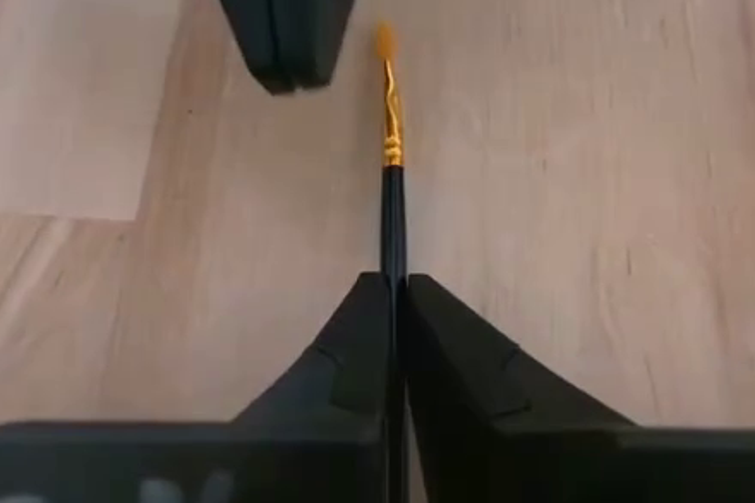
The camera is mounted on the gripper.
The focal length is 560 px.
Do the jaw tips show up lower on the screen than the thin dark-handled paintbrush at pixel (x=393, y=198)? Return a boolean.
True
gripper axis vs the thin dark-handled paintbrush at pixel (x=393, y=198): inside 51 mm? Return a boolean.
True
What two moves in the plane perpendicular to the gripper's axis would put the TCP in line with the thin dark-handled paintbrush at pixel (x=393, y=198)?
Left: 2 mm and up: 25 mm
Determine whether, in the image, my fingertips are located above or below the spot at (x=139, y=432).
Above
